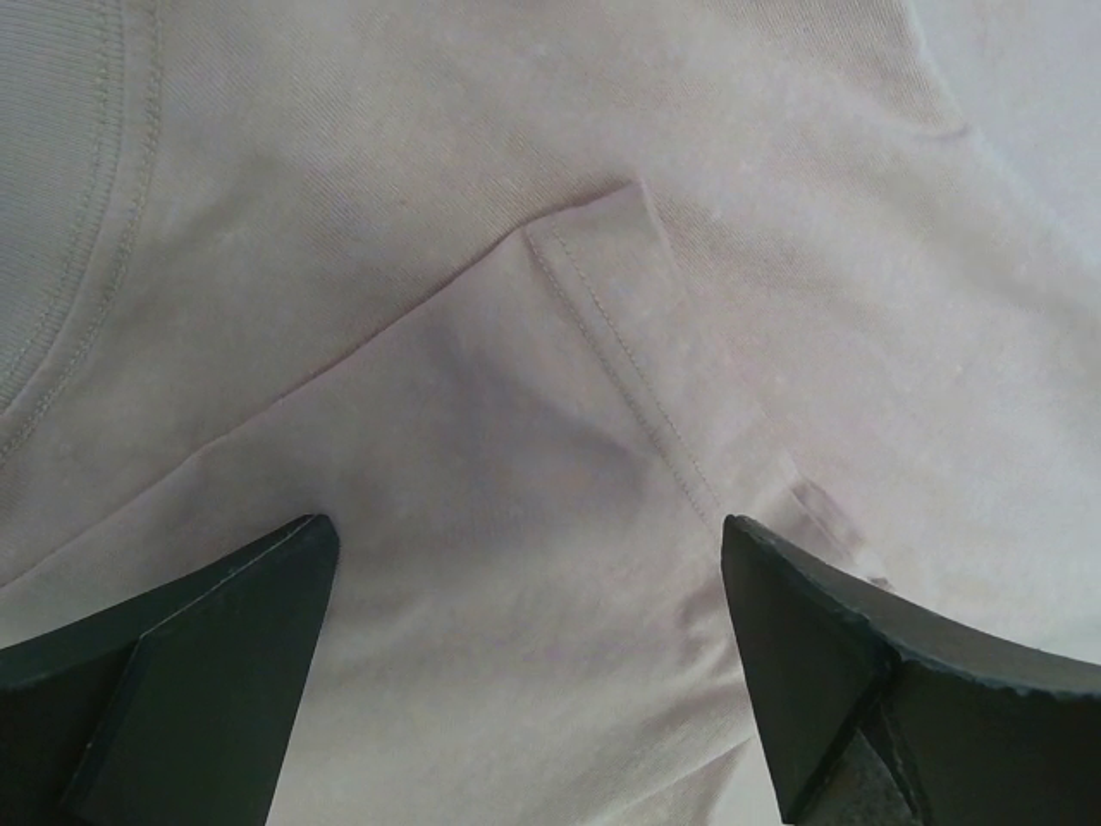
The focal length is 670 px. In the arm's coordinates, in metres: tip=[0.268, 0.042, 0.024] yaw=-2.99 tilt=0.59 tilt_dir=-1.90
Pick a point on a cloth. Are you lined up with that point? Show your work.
Cloth: at (528, 291)
Spot straight below the gripper: (511, 505)
Offset right in the image ≈ 0.005 m
Offset up in the image ≈ 0.050 m
Image right, in the arm's axes = (cos(yaw), sin(yaw)) = (cos(-2.99), sin(-2.99)) = (-0.989, -0.151)
Image up, in the arm's axes = (-sin(yaw), cos(yaw)) = (0.151, -0.989)
Move = offset right × image right + offset up × image up = 0.005 × (-0.989, -0.151) + 0.050 × (0.151, -0.989) = (0.003, -0.050) m
Goal = tip + move = (0.268, 0.042) + (0.003, -0.050) = (0.271, -0.008) m
Length of the move = √(0.003² + (-0.050)²) = 0.050 m
Lined up (within 0.02 m)? 0.050 ≥ 0.02, so no
